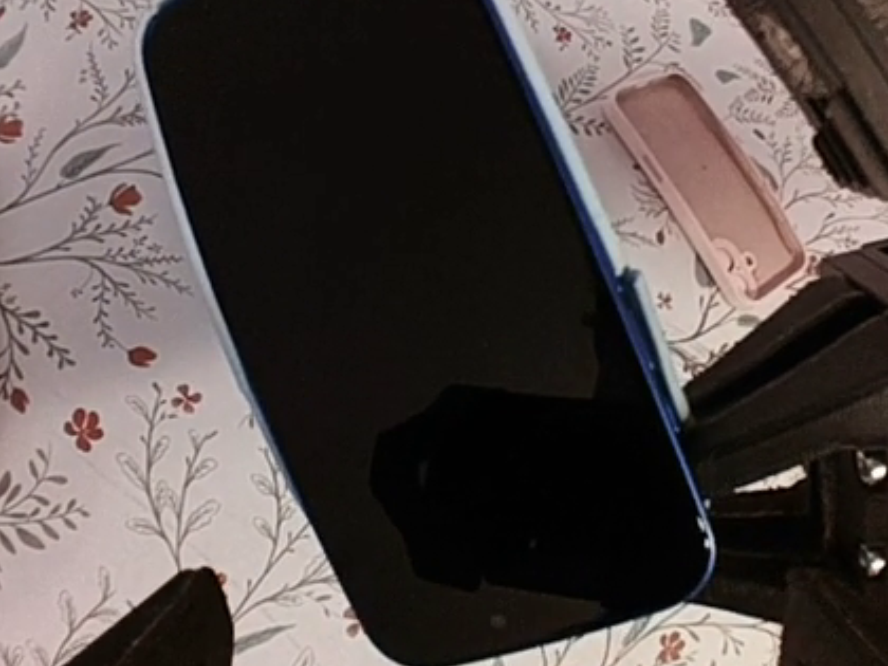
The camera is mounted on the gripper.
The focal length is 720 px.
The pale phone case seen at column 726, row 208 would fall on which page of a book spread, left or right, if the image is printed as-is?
right

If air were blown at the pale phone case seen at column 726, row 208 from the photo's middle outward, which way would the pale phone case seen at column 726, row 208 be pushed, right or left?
right

